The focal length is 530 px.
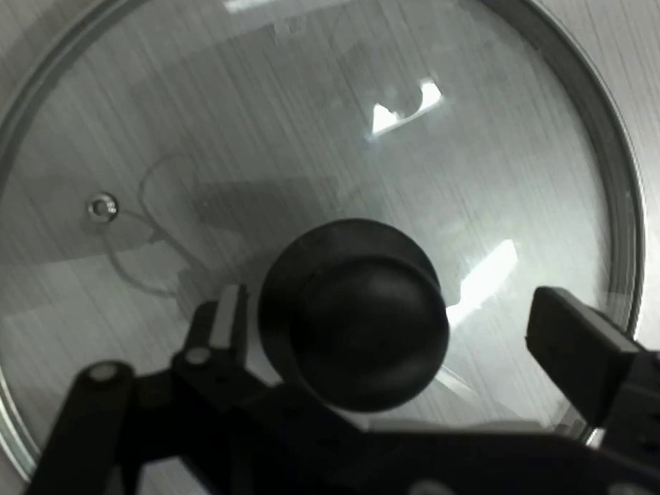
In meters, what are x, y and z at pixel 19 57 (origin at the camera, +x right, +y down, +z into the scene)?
(-0.102, -0.063, 0.166)

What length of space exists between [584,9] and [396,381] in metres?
0.159

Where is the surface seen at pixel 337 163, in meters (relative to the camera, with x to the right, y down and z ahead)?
(0.003, -0.031, 0.193)

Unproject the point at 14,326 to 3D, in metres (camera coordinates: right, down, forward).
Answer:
(-0.112, 0.028, 0.179)

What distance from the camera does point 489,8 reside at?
0.196 m

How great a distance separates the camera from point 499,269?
213mm

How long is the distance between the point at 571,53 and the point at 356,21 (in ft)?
0.263

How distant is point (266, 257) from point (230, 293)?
1.88 inches

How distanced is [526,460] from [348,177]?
0.123 meters

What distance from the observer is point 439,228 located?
8.09 inches

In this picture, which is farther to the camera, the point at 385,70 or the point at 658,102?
the point at 658,102

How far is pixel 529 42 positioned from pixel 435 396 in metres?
0.140

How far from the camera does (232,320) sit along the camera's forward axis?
0.131 m

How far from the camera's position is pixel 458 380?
8.55 inches

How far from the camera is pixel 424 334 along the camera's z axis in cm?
14.2

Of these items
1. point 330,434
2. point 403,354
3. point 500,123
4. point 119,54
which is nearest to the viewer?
point 330,434

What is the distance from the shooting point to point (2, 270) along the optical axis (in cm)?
17.5

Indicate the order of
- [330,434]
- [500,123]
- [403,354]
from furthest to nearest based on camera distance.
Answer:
[500,123] > [403,354] > [330,434]

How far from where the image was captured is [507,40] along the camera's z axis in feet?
0.655

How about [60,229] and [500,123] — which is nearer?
[60,229]

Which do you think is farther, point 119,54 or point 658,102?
point 658,102

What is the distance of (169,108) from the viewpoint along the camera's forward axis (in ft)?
0.585

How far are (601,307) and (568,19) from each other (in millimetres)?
113
